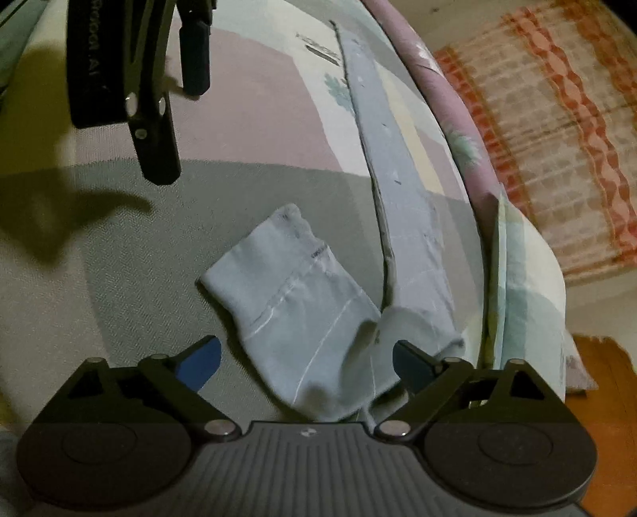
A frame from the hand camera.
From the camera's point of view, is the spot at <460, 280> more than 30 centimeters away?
Yes
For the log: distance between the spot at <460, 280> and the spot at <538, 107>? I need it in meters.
~2.311 meters
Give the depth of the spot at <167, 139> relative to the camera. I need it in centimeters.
~10.1 centimeters
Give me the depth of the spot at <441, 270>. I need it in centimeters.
~40.7 centimeters
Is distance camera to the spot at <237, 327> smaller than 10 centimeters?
No
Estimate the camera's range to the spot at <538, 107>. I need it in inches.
~61.2 inches
